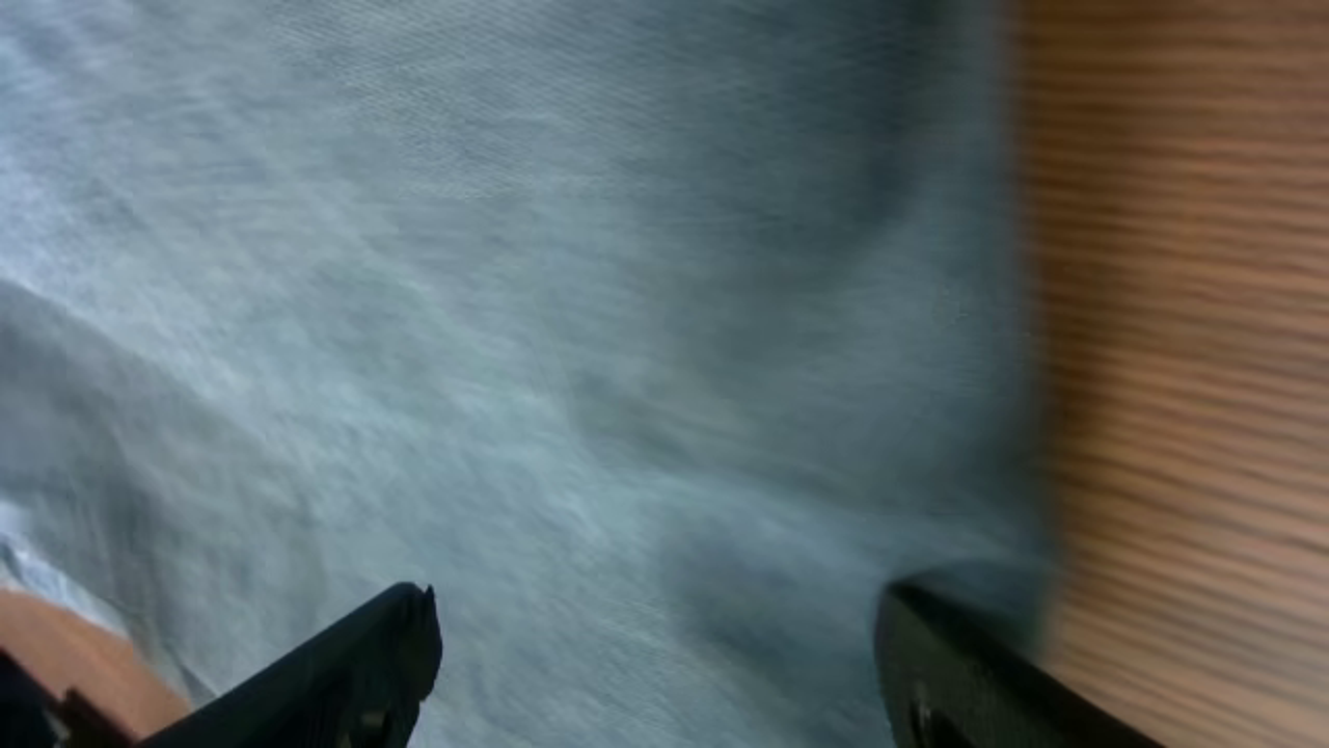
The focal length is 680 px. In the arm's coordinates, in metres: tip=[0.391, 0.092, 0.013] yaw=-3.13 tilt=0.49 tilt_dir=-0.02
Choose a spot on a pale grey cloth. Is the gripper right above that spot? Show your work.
Pale grey cloth: pixel (513, 289)
Going straight down, the gripper lands at: (725, 527)
Gap right in the picture ≈ -0.043 m
Gap up in the picture ≈ 0.035 m
Picture right, in the arm's axes = (cos(yaw), sin(yaw)) = (cos(-3.13), sin(-3.13)) = (-1.000, -0.012)
Picture up, in the arm's axes = (-sin(yaw), cos(yaw)) = (0.012, -1.000)
Move = gap right × picture right + gap up × picture up = -0.043 × (-1.000, -0.012) + 0.035 × (0.012, -1.000) = (0.043, -0.034) m
Target = tip + move = (0.391, 0.092) + (0.043, -0.034) = (0.434, 0.058) m
Length of the move = √(0.043² + (-0.034)²) = 0.055 m
Lined up (within 0.02 m)? 0.055 ≥ 0.02, so no
